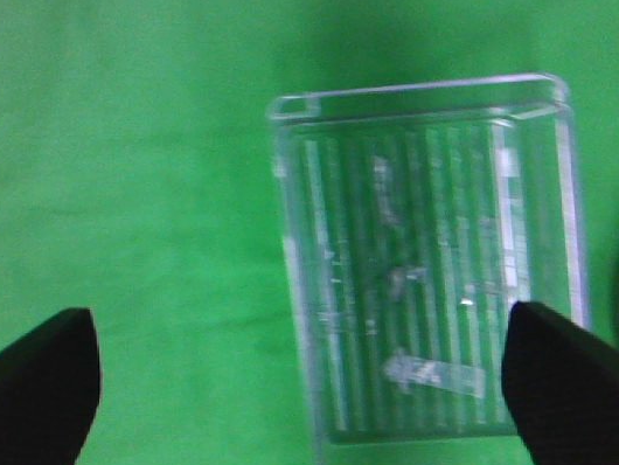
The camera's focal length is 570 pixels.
Question: What's the length of the vector from pixel <258, 150> to pixel <415, 436> in cm? Reply in plain English.
Answer: It comes to 18.3 cm.

Question: Verify: pixel <291, 63> has smaller depth from the camera than pixel <543, 337>. (Y/N)
Answer: N

Question: How far is pixel <353, 113> away from pixel <533, 21> in cm? Reply in plain English.
Answer: Around 10.4 cm, point to point.

